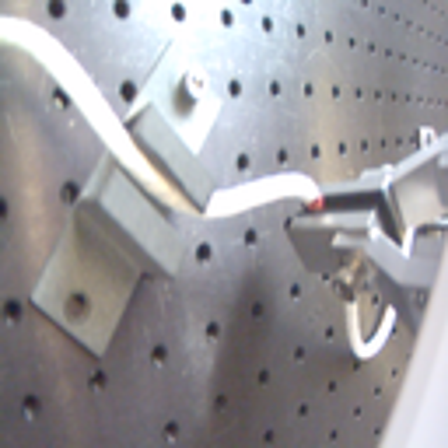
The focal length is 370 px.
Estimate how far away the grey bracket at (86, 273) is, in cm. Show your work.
Actual size ≈ 4.3 cm
Opposite edges: (50, 313), (149, 205)
Apparent size = √((149 - 50)² + (313 - 205)²) = 147 px
Distance = focal length · actual size / apparent size = 370 · 4.3 / 147 = 10.8 cm
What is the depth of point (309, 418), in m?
0.183
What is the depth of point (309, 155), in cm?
18.2
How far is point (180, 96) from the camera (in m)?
0.135
